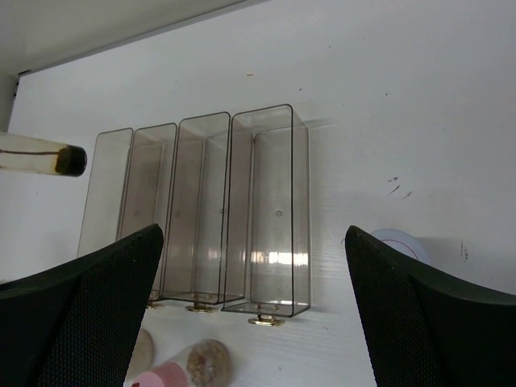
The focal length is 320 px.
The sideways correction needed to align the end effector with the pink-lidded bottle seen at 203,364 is 6.3 centimeters to the left.
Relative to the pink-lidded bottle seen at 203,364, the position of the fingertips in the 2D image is higher.
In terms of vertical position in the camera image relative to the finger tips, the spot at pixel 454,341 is further down.
